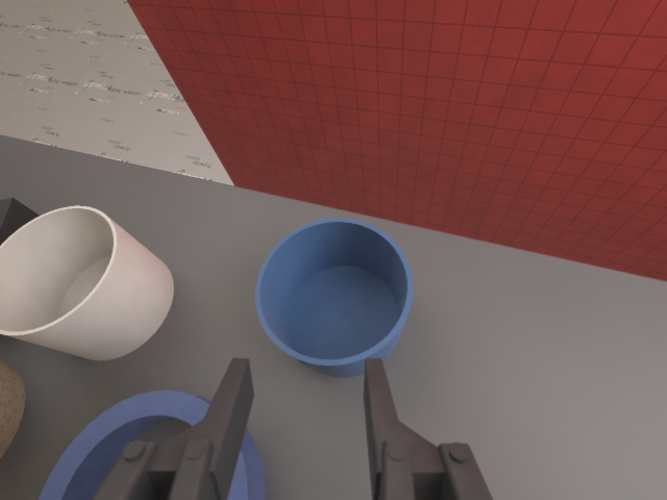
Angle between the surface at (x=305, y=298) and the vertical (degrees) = 90°
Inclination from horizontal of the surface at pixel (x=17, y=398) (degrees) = 74°
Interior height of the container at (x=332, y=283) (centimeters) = 4.6 centimeters
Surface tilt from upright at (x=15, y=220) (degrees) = 0°
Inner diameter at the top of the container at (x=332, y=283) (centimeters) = 6.9 centimeters
